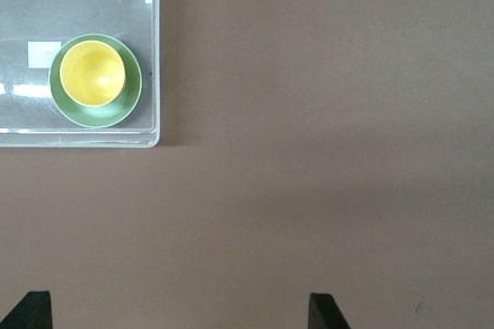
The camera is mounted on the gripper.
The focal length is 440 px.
Is the cup near (93, 71) wider than what fits between fingers that open to 60 millimeters? Yes.
what move in the camera's directions, left/right, up/down and forward/back, gets the white sticker near (42, 51) to where the cup near (93, 71) is? Use mm. 81 right, 36 down, 42 back
